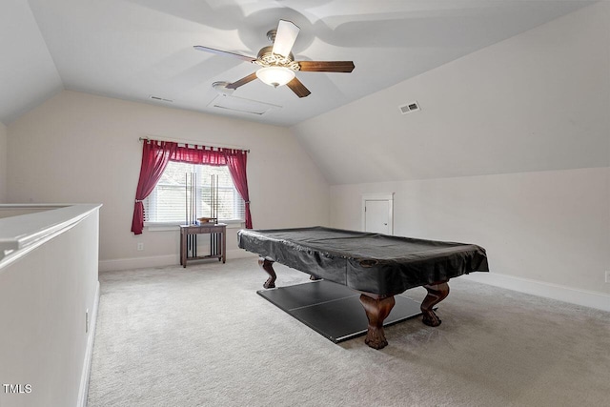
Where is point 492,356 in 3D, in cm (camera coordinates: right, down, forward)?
(129, 106, 210)

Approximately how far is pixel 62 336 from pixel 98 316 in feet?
6.44

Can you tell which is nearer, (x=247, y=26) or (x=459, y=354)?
(x=459, y=354)

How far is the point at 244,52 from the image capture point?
313 cm

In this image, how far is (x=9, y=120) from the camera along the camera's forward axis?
3.74 meters

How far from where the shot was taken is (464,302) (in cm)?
327

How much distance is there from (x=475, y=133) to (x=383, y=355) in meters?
3.00

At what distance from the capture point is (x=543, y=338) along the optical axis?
2.40m

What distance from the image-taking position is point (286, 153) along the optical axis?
6199 mm

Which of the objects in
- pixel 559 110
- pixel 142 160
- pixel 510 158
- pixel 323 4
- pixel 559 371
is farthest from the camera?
pixel 142 160

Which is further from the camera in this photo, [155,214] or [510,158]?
[155,214]

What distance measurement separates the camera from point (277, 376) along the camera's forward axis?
6.14 feet

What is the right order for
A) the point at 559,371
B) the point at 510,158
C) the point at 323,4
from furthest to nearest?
the point at 510,158, the point at 323,4, the point at 559,371

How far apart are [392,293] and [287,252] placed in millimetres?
1115

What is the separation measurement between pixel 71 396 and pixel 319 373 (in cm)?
126

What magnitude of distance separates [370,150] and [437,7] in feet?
9.56

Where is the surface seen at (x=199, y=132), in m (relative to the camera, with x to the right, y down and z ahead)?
(-1.79, -1.20, 5.20)

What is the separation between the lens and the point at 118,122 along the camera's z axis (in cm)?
456

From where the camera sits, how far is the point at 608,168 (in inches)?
124

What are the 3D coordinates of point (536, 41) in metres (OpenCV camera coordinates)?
(2.02, -1.42, 2.67)

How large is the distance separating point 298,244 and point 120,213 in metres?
3.29

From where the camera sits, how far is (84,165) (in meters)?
4.34

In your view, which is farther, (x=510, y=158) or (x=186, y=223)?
(x=186, y=223)
